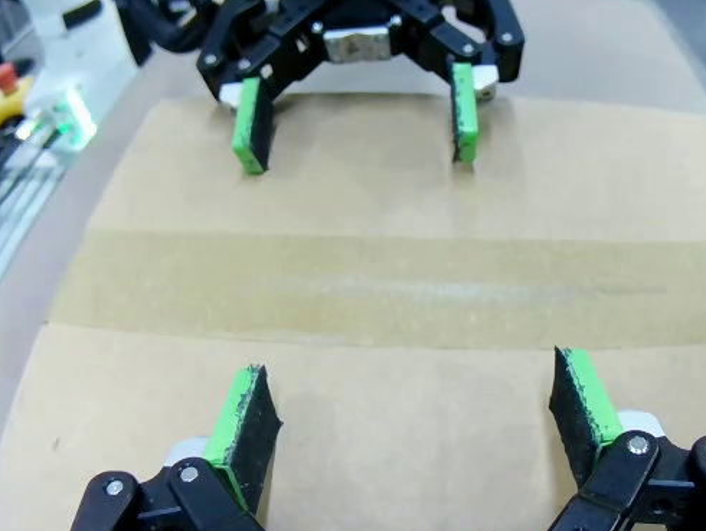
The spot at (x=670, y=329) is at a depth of 15.0 centimeters.
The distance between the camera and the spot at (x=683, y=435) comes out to 12.8 centimeters.
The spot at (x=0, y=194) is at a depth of 58.5 centimeters.
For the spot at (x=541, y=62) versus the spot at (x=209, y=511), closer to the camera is the spot at (x=209, y=511).
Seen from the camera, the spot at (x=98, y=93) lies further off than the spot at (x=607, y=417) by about 48.9 centimeters.
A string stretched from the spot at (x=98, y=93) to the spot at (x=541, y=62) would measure 52.5 centimeters.
